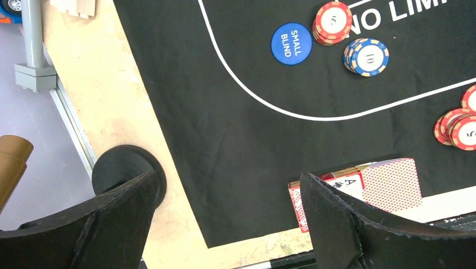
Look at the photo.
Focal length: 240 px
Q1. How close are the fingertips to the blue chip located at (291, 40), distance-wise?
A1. 210 mm

